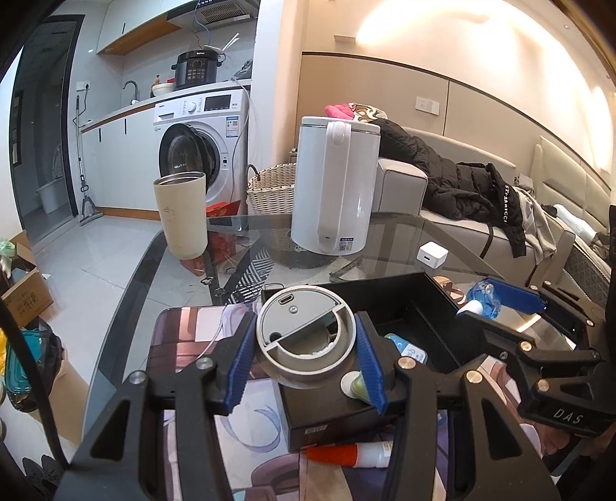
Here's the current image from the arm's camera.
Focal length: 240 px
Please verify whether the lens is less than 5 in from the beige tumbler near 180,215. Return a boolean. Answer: False
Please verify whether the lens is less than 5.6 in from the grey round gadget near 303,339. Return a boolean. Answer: True
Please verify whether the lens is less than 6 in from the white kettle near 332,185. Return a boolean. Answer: False
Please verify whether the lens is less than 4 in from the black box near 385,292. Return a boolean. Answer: False
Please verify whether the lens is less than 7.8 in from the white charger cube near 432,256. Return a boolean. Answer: False
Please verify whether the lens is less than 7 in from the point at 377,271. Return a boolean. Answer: False
